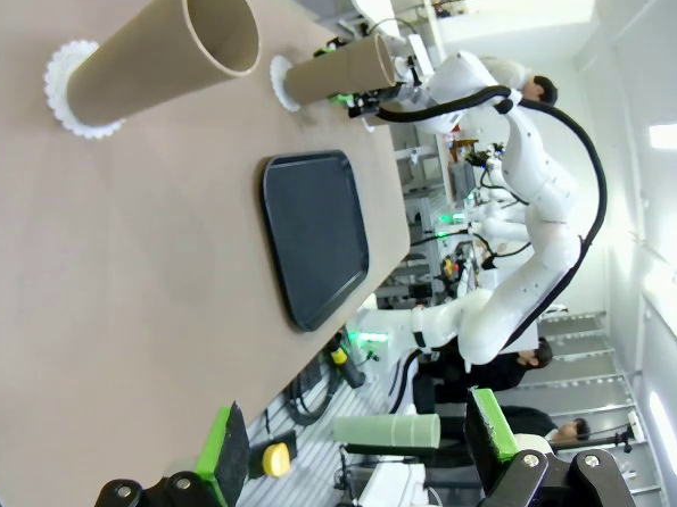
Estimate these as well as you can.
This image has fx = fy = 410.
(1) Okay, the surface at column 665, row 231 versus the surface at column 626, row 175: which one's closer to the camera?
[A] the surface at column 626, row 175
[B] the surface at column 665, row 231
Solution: B
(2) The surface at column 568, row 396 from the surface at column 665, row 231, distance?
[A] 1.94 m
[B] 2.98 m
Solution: A
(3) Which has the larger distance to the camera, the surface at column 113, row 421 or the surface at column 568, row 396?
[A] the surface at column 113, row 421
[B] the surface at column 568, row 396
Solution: B
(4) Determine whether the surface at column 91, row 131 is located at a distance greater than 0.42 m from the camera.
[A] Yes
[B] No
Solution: B
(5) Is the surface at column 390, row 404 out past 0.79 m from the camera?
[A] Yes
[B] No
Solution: A
